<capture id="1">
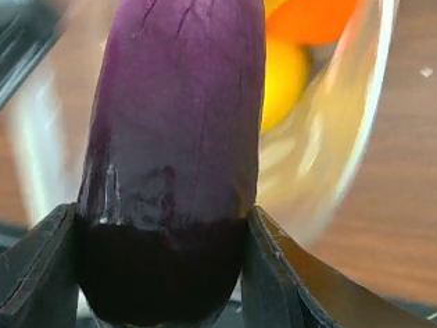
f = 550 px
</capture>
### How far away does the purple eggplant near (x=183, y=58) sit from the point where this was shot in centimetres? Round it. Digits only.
13

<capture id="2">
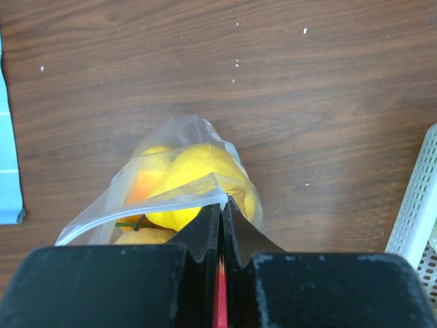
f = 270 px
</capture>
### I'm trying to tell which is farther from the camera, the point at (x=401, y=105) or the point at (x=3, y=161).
point at (x=3, y=161)

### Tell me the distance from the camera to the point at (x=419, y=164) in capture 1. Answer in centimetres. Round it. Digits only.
35

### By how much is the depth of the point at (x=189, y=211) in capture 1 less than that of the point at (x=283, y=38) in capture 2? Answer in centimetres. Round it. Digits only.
21

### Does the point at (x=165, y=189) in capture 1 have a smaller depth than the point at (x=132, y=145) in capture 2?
yes

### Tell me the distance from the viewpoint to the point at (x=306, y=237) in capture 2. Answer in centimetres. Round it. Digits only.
37

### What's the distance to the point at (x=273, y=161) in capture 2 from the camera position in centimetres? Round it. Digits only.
36

